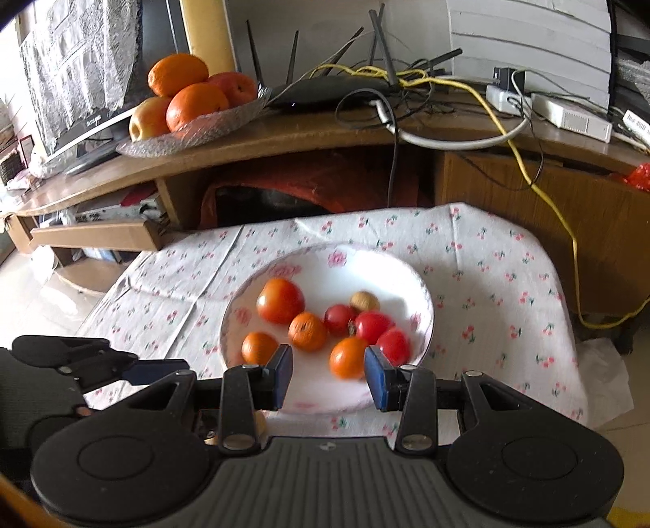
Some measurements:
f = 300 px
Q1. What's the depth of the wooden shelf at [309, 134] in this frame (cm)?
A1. 31.1 centimeters

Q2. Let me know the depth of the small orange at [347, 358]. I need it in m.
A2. 0.215 meters

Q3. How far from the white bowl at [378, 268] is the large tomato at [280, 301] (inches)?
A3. 3.9 inches

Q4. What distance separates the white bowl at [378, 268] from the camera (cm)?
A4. 29.3 centimeters

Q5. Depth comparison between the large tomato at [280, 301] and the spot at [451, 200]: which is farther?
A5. the spot at [451, 200]

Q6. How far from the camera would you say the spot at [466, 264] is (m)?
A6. 0.300 meters

